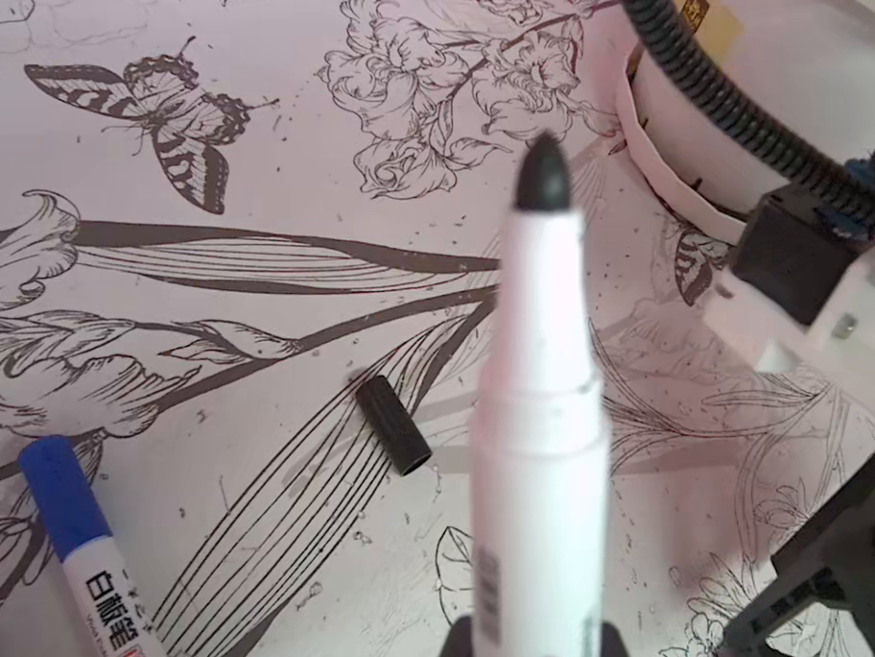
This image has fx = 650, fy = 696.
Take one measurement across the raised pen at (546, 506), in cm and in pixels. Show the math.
True size ≈ 1.3 cm
Edges: (471, 506), (607, 506)
Apparent size = 607 − 471 = 136 px
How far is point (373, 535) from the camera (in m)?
0.225
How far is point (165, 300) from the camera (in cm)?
24.0
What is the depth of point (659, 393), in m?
0.298
